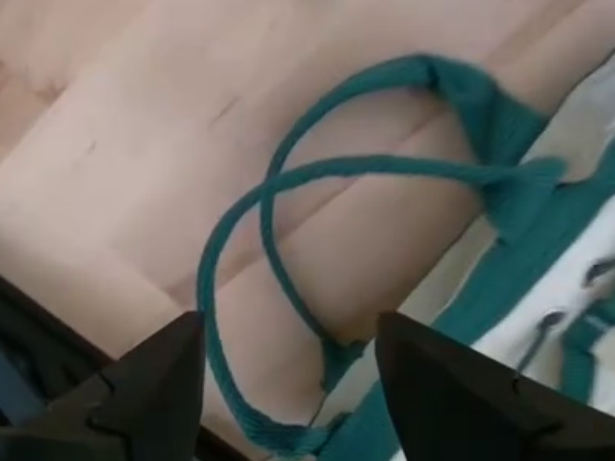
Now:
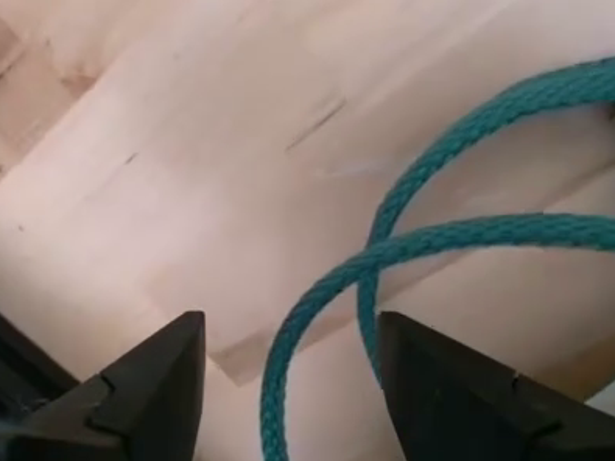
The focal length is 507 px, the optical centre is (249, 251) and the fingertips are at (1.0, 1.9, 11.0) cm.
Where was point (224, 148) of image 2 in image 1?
[158, 135]
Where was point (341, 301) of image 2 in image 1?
[249, 239]
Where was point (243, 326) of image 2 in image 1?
[183, 265]
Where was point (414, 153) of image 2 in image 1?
[289, 127]
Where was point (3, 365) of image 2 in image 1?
[8, 310]
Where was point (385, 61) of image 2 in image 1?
[262, 67]
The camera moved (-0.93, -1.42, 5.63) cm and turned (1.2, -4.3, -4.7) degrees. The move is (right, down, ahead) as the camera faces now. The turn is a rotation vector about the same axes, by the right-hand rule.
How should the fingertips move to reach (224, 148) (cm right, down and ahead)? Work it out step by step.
Match in image 1: (158, 135)
Lens distortion: small
Corrected for the turn = (158, 135) rotated by (-1.2, 4.3, 4.7) degrees = (206, 142)
Shift in x = 206 - 224 = -18 px
Pixels from centre = 206 - 249 = -43 px
Depth = (focal length · move right - pixels from centre · move ahead) / shift = (507 · (-0.93) - (-43) · 5.63) / (-18) = (-471.51 - (-242.09)) / (-18) = -229.42 / (-18) = 12.7 cm
Right of the camera = (x - centre x) · depth / focal length = (224 - 249) · 12.7 / 507 = -0.6 cm
Down from the camera = (y - centre y) · depth / focal length = (148 - 251) · 12.7 / 507 = -2.6 cm
Offset = (right, down, depth) - fingertips = (-0.6, -2.6, 12.7) - (1.0, 1.9, 11.0) = (-1.6, -4.5, 1.7) cm
Between the fingers? no
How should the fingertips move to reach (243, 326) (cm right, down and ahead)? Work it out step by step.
Match in image 1: (183, 265)
Lens distortion: small
Corrected for the turn = (183, 265) rotated by (-1.2, 4.3, 4.7) degrees = (220, 272)
Shift in y = 272 - 326 = -54 px
Pixels from centre = 272 - 251 = 21 px
Depth = (focal length · move down - pixels from centre · move ahead) / shift = (507 · (-1.42) - 21 · 5.63) / (-54) = (-719.94 - 118.23) / (-54) = -838.17 / (-54) = 15.5 cm
Right of the camera = (x - centre x) · depth / focal length = (243 - 249) · 15.5 / 507 = -0.2 cm
Down from the camera = (y - centre y) · depth / focal length = (326 - 251) · 15.5 / 507 = 2.3 cm
Offset = (right, down, depth) - fingertips = (-0.2, 2.3, 15.5) - (1.0, 1.9, 11.0) = (-1.2, 0.4, 4.5) cm
Between the fingers? no
